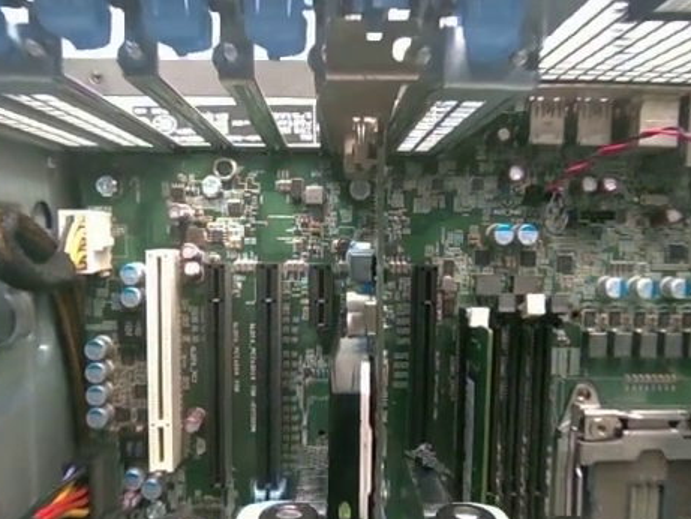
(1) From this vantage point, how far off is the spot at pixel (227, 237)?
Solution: 23.5 cm
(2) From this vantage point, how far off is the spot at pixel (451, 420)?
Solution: 23.7 cm
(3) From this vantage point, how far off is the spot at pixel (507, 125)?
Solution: 23.1 cm
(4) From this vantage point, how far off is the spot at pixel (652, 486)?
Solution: 24.1 cm
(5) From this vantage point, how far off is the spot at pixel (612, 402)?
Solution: 24.1 cm
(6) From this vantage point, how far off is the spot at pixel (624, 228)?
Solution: 23.9 cm
